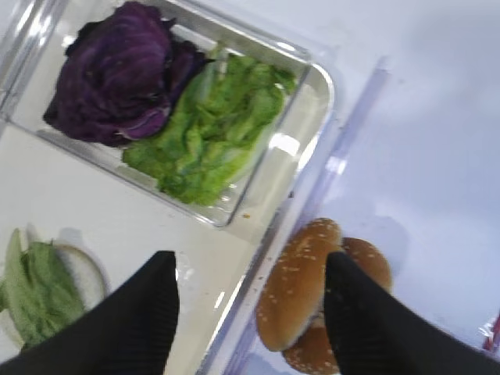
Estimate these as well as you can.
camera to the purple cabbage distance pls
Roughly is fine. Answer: 282 millimeters
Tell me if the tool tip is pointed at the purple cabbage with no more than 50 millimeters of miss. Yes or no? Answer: no
